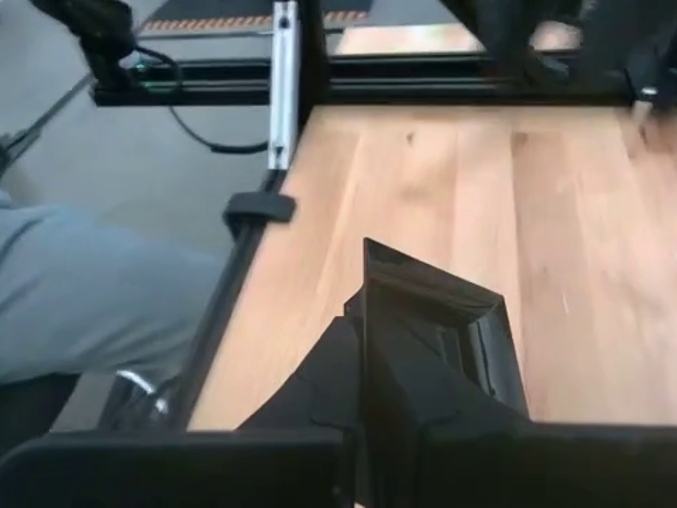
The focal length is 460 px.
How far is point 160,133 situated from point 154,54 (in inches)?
65.90

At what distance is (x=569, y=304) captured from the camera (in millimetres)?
304

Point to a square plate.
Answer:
(433, 332)

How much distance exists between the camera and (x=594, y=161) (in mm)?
390

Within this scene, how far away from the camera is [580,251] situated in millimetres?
330

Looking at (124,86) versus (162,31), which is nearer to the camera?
(124,86)

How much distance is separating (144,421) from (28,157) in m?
2.30

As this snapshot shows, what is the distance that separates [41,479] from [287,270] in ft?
1.02

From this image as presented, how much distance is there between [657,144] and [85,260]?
0.56m

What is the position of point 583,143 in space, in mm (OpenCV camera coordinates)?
(212, -96, 407)

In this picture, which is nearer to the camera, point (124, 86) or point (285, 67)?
point (285, 67)

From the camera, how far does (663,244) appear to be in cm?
32.7

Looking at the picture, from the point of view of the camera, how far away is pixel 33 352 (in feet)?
1.52

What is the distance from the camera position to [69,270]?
47.4 cm

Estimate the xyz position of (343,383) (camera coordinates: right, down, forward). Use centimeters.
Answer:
(0.1, 2.0, 7.1)

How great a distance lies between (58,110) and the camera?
2.31 meters

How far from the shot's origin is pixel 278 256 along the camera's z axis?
35.6 centimetres

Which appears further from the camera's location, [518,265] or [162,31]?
[162,31]
